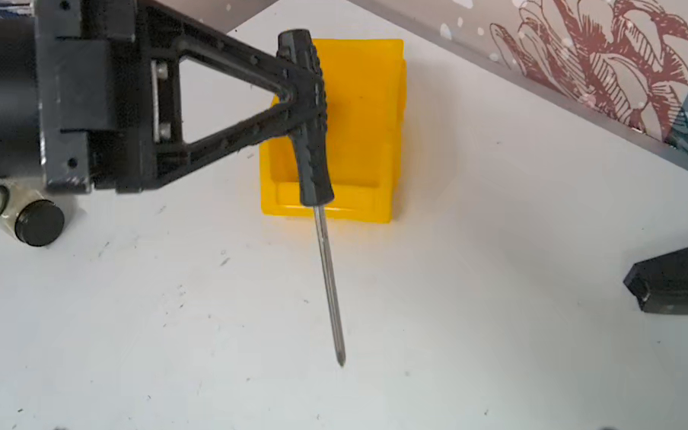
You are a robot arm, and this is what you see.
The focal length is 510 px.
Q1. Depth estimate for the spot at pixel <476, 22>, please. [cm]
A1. roughly 62.2 cm

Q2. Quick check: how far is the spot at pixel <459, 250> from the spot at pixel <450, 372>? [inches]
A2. roughly 4.1 in

